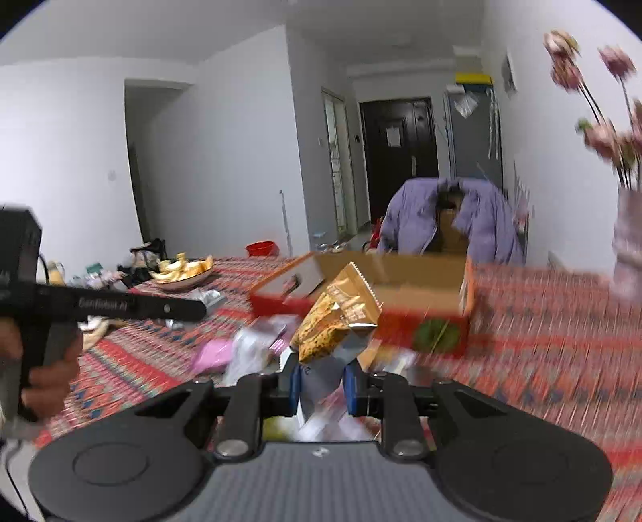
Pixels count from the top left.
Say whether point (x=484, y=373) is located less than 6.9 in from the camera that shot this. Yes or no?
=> no
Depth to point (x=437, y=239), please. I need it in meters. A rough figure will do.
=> 1.24 m
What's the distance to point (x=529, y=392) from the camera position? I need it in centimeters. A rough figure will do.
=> 26 cm
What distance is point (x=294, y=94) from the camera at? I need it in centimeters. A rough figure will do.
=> 253 cm
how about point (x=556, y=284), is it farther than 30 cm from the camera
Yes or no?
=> yes
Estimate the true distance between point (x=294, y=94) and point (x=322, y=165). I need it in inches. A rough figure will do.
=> 37 in
